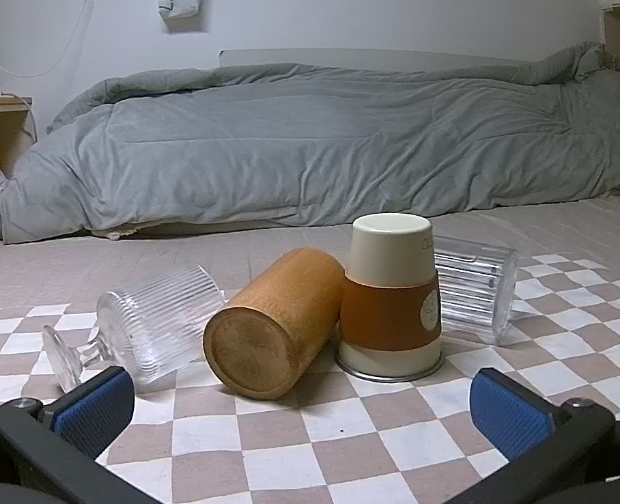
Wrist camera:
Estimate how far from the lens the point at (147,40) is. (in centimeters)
127
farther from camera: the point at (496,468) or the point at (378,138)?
point at (378,138)
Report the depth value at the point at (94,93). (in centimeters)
116
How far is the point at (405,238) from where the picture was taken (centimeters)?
32
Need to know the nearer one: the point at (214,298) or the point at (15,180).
point at (214,298)
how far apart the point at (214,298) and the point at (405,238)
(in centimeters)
14
